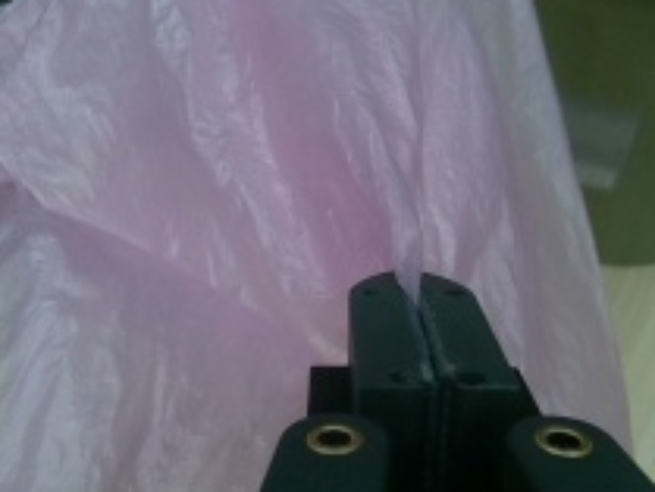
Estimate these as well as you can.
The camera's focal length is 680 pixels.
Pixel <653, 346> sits 343 millimeters from the camera.
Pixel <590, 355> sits 161 millimeters from the camera.
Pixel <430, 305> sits 109 millimeters from the camera.
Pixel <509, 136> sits 167 millimeters from the camera.
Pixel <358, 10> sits 174 millimeters from the camera.
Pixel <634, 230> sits 340 millimeters from the camera.
